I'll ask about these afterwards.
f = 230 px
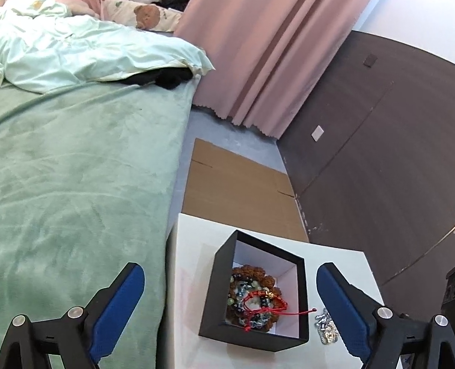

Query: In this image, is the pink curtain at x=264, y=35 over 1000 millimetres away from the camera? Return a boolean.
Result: True
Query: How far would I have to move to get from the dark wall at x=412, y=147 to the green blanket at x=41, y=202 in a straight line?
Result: Approximately 1122 millimetres.
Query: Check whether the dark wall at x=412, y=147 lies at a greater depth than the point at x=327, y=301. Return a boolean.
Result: True
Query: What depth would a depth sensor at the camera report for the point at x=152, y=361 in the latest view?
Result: Approximately 163 millimetres.
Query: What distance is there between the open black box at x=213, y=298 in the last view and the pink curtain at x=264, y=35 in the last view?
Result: Approximately 1513 millimetres.
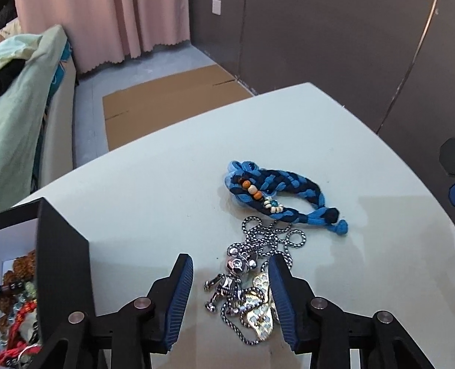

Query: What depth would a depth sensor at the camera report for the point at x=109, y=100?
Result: Approximately 1004 millimetres.
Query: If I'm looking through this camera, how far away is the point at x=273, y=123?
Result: Approximately 214 millimetres.
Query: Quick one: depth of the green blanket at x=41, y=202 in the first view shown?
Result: Approximately 213 millimetres.
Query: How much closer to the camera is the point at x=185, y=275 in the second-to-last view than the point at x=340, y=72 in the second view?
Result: 303 millimetres.
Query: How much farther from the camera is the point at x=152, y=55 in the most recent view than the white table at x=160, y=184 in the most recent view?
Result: Approximately 1165 millimetres.
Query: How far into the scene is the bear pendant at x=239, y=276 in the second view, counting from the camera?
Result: Approximately 129 millimetres.
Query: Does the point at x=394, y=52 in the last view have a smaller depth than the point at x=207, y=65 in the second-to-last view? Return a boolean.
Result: True
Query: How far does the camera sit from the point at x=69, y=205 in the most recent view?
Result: Approximately 156 millimetres.
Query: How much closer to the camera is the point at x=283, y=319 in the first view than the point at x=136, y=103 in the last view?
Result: 737 millimetres.
